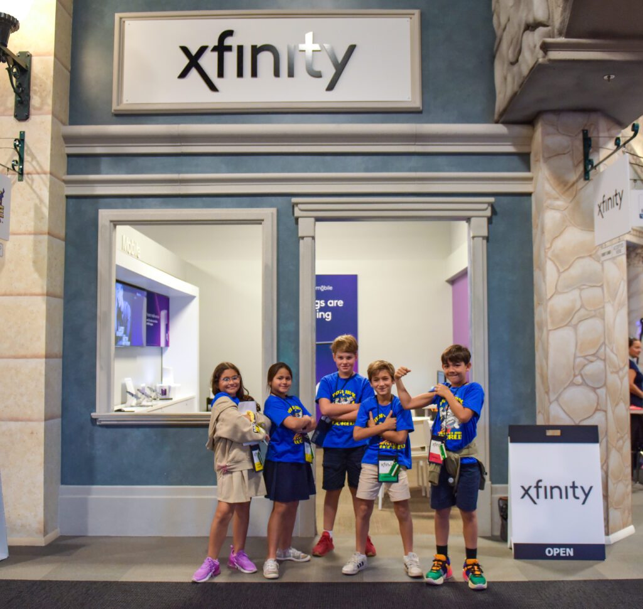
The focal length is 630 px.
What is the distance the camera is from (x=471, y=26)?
186 inches

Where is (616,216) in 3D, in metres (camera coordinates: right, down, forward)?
(1.80, -0.54, 3.82)

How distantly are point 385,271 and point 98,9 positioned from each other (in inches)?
223

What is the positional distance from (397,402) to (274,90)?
8.26ft

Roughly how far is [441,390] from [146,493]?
7.59 ft

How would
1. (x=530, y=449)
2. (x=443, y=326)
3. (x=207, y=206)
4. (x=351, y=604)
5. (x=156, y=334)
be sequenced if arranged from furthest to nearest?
(x=443, y=326) → (x=156, y=334) → (x=207, y=206) → (x=530, y=449) → (x=351, y=604)

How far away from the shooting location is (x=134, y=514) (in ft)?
14.6

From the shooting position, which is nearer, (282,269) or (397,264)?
(282,269)

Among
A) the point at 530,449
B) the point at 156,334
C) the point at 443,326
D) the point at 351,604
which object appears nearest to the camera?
the point at 351,604

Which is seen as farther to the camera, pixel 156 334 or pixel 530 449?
pixel 156 334

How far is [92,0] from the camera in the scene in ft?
15.7

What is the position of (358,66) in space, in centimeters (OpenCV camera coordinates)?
(28, -178, 467)

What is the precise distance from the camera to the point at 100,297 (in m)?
4.58

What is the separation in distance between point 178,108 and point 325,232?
498 centimetres

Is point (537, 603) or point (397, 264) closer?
point (537, 603)

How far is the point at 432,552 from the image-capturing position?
4062 millimetres

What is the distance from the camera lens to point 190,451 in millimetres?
4504

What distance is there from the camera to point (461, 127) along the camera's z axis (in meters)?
4.58

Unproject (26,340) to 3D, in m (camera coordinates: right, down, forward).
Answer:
(-2.04, 0.25, 4.32)

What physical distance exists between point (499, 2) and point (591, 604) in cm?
392

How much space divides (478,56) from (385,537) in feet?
11.8

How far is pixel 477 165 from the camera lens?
464cm

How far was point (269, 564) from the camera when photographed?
3619mm
